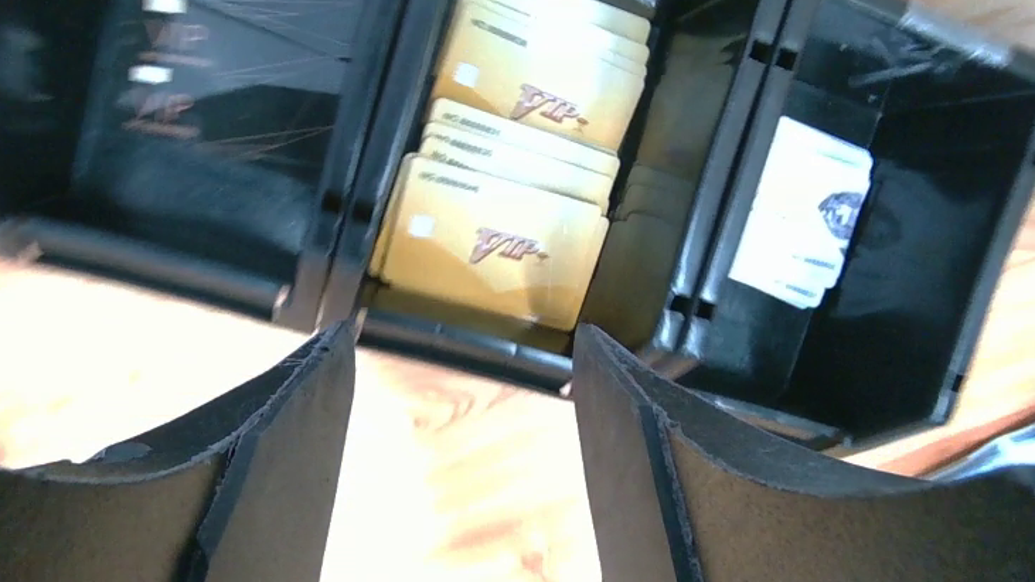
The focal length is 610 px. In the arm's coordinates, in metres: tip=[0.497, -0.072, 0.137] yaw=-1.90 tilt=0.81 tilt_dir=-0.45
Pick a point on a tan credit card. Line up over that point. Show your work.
Tan credit card: at (450, 113)
Where the gripper would land: (426, 277)
Offset right in the image ≈ 0.010 m
Offset up in the image ≈ 0.071 m
Image right, in the arm's axes = (cos(yaw), sin(yaw)) = (cos(-1.90), sin(-1.90)) = (-0.323, -0.946)
Image up, in the arm's axes = (-sin(yaw), cos(yaw)) = (0.946, -0.323)
Move = offset right × image right + offset up × image up = 0.010 × (-0.323, -0.946) + 0.071 × (0.946, -0.323) = (0.064, -0.032) m
Target = tip + move = (0.497, -0.072) + (0.064, -0.032) = (0.561, -0.104) m
Length of the move = √(0.064² + (-0.032)²) = 0.072 m
Lined up to begin with (within 0.02 m)? 0.072 ≥ 0.02, so no
